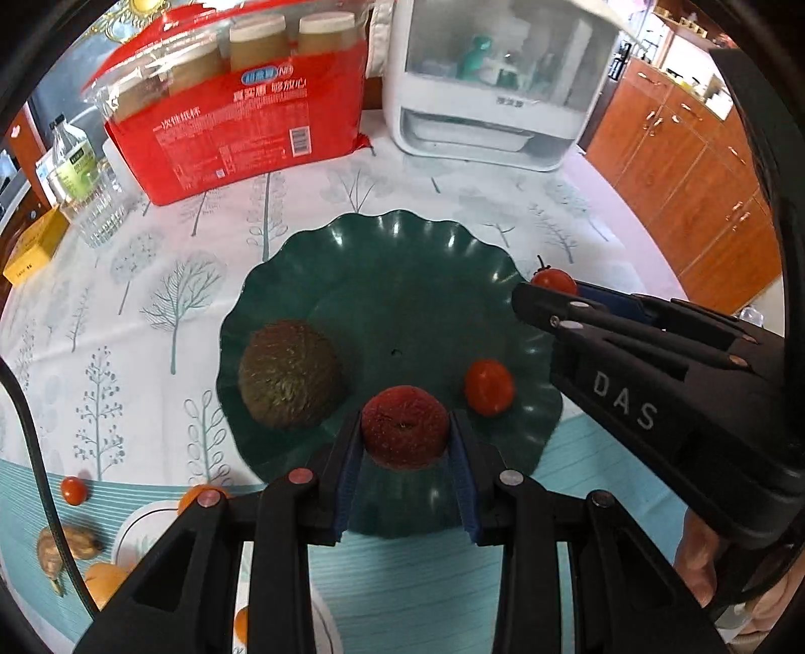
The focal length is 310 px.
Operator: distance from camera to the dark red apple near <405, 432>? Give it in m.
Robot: Approximately 0.103 metres.
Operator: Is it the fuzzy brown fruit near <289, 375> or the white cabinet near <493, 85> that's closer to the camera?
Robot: The fuzzy brown fruit.
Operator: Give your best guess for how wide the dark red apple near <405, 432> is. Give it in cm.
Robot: Approximately 3.2 centimetres.
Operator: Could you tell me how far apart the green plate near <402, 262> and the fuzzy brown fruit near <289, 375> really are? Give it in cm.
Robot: Approximately 13.8 centimetres.
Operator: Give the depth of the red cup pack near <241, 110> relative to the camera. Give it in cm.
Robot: Approximately 21.4 centimetres.
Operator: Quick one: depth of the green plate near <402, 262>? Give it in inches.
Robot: Approximately 9.7 inches.
